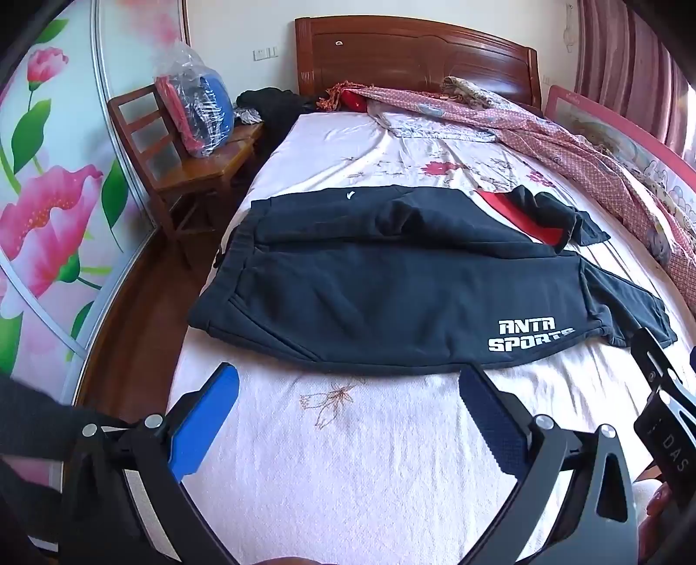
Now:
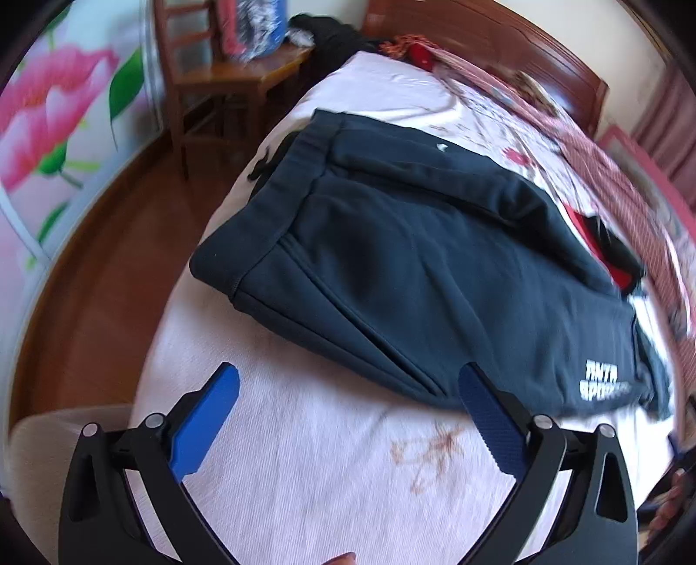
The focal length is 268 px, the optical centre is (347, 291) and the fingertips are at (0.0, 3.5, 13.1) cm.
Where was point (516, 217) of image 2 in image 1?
[398, 231]
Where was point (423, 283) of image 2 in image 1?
[314, 302]
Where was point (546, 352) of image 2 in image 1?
[432, 323]
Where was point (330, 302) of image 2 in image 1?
[257, 325]
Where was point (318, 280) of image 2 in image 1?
[250, 315]
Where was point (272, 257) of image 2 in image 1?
[225, 308]
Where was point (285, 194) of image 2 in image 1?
[229, 272]
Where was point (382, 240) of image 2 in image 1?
[284, 284]
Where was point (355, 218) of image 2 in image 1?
[267, 276]
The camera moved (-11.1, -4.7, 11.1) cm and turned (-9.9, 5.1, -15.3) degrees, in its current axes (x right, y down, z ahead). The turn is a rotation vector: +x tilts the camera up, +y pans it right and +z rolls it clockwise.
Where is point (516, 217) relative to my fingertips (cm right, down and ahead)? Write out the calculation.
Match in image 1: (398, 231)
Lens distortion: too large to triangulate
Depth ≈ 23.3 cm
Right of the camera ≈ 17.8 cm
Down from the camera ≈ -7.7 cm
Offset = (right, down, depth) - fingertips = (17.8, -7.7, 23.3) - (0.0, 3.5, 13.1) = (17.8, -11.2, 10.2) cm
Between the fingers? no
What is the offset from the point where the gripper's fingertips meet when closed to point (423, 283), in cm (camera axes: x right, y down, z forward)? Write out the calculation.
Match in image 1: (314, 302)
Lens distortion: small
Corrected for the turn = (314, 302) rotated by (9.9, -5.1, 15.3) degrees = (294, 243)
Shift in x = 294 - 423 = -129 px
Pixels from centre = 294 - 347 = -53 px
Depth = (focal length * move right - pixels from centre * move ahead) / shift = (268 * (-11.1) - (-53) * 11.1) / (-129) = (-2974.8 - (-588.3)) / (-129) = -2386.5 / (-129) = 18.5 cm
Right of the camera = (x - centre x) * depth / focal length = (423 - 347) * 18.5 / 268 = 5.2 cm
Down from the camera = (y - centre y) * depth / focal length = (283 - 291) * 18.5 / 268 = -0.6 cm
Offset = (right, down, depth) - fingertips = (5.2, -0.6, 18.5) - (0.0, 3.5, 13.1) = (5.2, -4.1, 5.4) cm
Between the fingers? no
